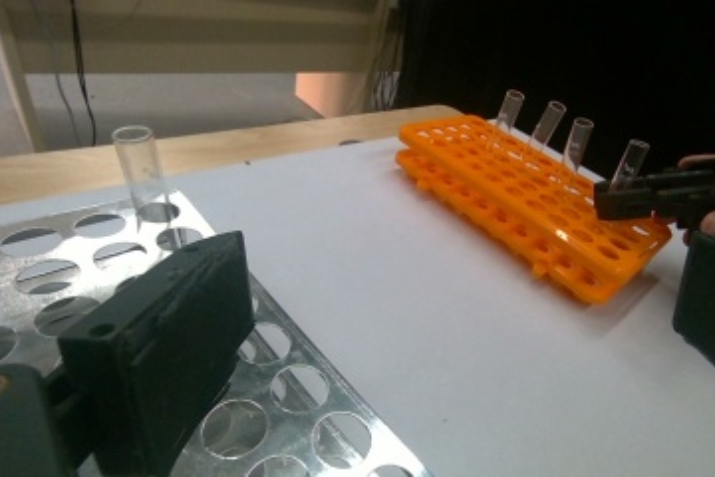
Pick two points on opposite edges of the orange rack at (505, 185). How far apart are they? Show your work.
Physical size ≈ 23.7 cm
Edge pixels: (402, 131), (635, 271)
Size in the image = √((635 - 402)² + (271 - 131)²) = 272 px
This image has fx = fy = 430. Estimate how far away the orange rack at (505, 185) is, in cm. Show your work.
Depth = focal length · physical size / size in the image = 430 · 23.7 / 272 = 37.5 cm
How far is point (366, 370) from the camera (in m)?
0.248
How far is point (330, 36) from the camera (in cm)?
162.8
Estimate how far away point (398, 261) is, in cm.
33.3
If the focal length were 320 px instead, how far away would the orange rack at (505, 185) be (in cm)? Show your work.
Depth = focal length · physical size / size in the image = 320 · 23.7 / 272 = 27.9 cm
